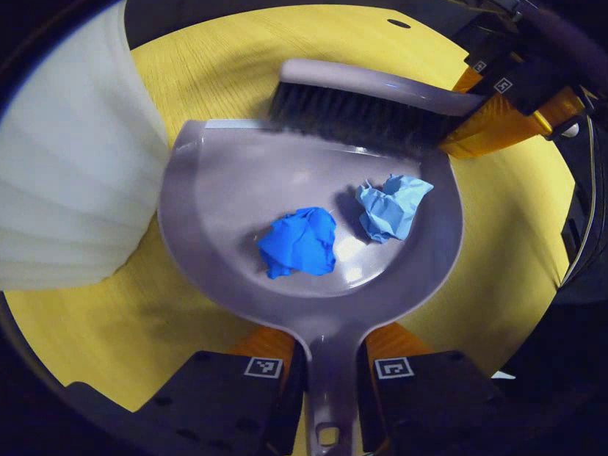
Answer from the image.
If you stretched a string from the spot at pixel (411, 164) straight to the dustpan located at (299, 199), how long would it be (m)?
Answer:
Around 0.089 m
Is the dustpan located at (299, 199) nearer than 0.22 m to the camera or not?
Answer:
Yes
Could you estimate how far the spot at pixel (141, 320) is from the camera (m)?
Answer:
Around 0.144 m
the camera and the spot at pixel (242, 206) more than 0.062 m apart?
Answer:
Yes
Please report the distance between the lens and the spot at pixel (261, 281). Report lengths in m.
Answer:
Around 0.144 m
